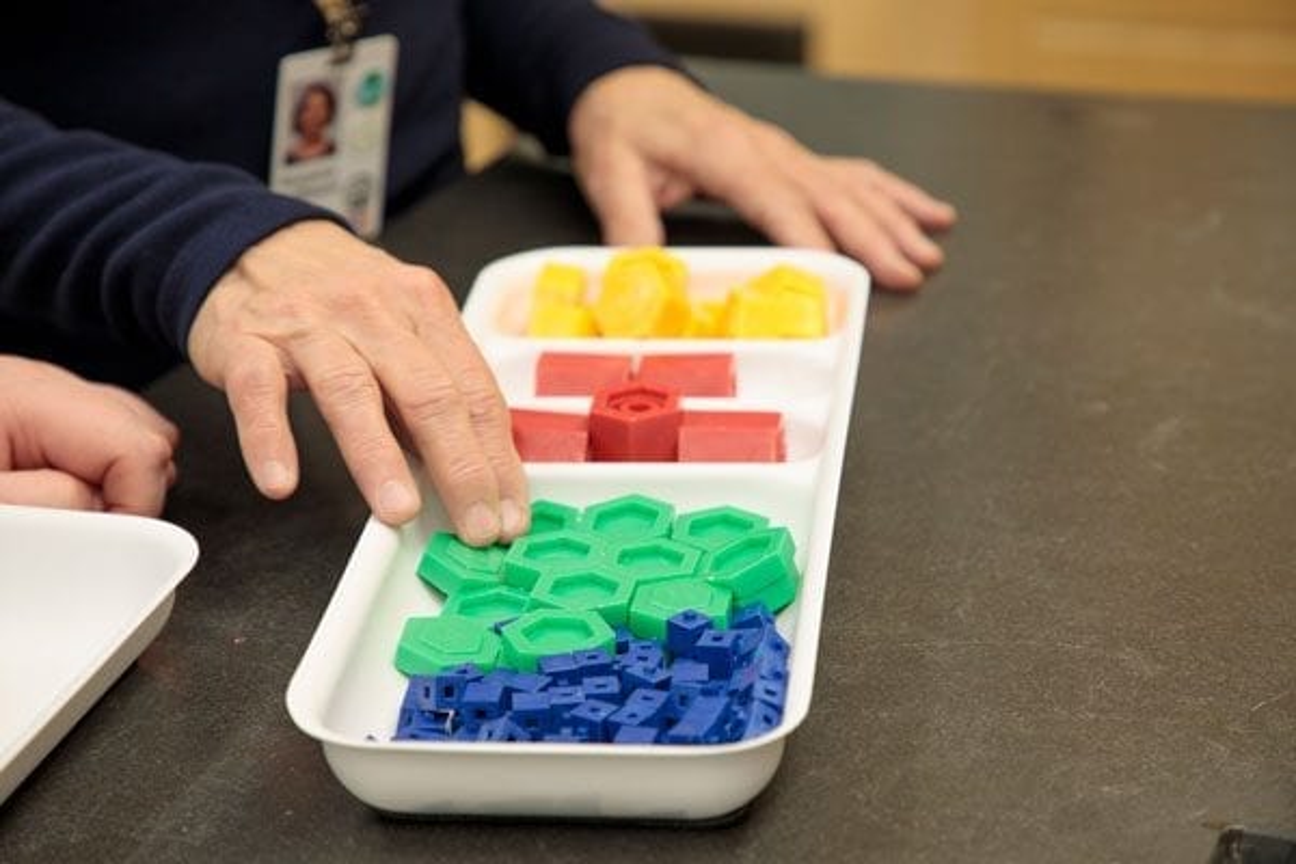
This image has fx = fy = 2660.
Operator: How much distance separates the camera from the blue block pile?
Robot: Approx. 76.9 cm
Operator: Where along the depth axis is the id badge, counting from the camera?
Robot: Approx. 114.3 cm
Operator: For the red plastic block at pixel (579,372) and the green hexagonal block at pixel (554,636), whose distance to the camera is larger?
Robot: The red plastic block
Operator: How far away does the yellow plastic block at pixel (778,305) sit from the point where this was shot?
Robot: Approx. 100.4 cm
